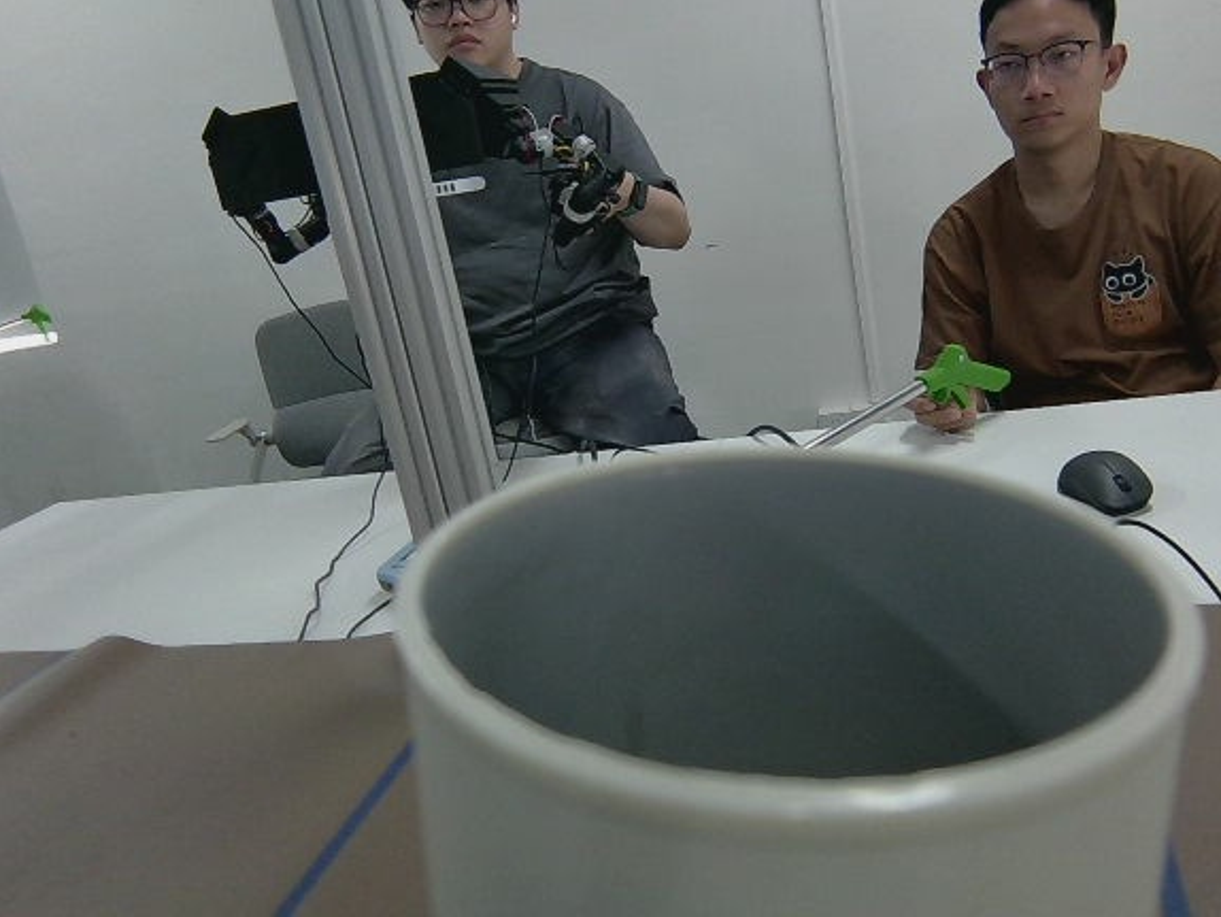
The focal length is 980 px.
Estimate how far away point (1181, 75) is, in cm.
218.9
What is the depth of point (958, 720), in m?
0.14
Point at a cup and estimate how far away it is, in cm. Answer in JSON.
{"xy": [724, 681], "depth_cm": 14.6}
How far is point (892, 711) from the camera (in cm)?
14.2
